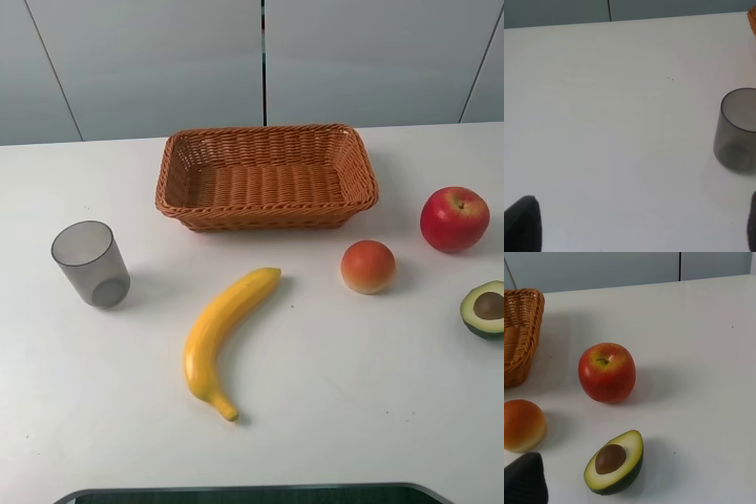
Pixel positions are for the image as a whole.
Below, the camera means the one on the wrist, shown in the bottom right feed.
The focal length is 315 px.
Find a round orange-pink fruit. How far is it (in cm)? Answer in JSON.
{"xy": [516, 425], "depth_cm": 38.7}
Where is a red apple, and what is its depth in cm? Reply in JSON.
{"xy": [606, 371], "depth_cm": 41.5}
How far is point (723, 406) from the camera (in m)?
0.455
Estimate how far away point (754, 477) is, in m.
0.385
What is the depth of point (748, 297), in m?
0.627
